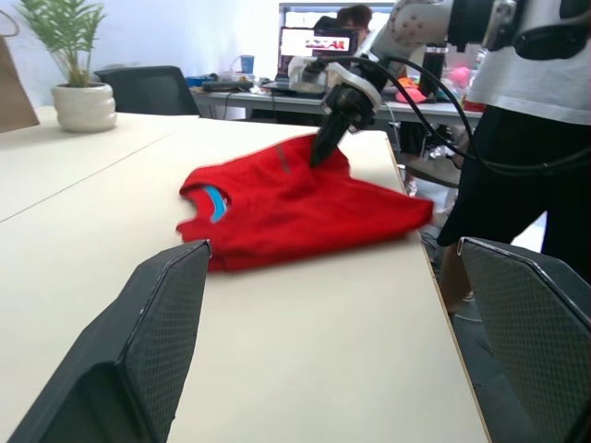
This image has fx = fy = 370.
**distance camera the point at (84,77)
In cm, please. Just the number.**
66.9

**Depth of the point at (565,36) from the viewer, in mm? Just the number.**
315

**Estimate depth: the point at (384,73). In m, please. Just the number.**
0.434

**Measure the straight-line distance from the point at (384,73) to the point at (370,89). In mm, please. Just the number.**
31

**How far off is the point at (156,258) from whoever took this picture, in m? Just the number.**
0.082

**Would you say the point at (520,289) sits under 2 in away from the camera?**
nope

